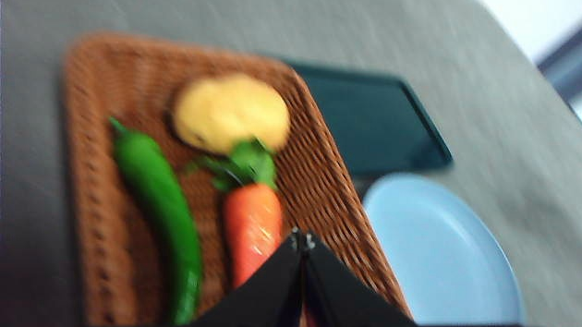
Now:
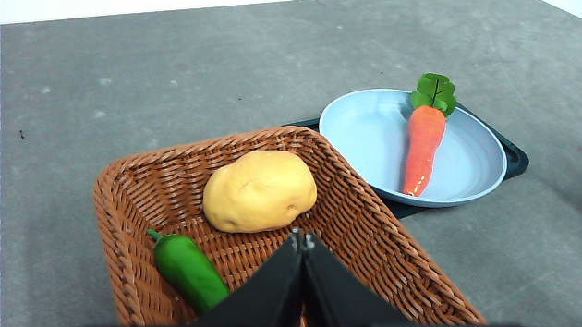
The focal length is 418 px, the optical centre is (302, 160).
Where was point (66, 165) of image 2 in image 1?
[19, 13]
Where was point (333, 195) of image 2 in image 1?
[301, 143]
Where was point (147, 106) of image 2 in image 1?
out of view
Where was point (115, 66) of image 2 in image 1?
out of view
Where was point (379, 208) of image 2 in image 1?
[340, 169]
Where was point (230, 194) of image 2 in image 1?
[210, 112]
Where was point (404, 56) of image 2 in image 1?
[380, 30]
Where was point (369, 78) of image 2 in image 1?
[345, 39]
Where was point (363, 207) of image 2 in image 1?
[325, 164]
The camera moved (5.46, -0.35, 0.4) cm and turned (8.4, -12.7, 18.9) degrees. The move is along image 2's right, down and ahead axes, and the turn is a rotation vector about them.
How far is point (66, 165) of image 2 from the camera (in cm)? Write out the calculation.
In image 1: (19, 13)
Lens distortion: small
Without the rotation = (19, 13) rotated by (-8.4, 12.7, -18.9) degrees = (124, 162)
Disparity in x = 124 − 66 = 58 px
Pixels from centre = 124 − 302 = -178 px
Depth = (focal length × move right − pixels from centre × move ahead) ÷ disparity = (418 × 5.46 − (-178) × 0.4) ÷ 58 = (2282.28 − (-71.2)) ÷ 58 = 2353.48 ÷ 58 = 40.6 cm
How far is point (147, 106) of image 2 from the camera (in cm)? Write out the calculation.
In image 1: out of view, so can't triangulate
Depth ≈ 49.5 cm
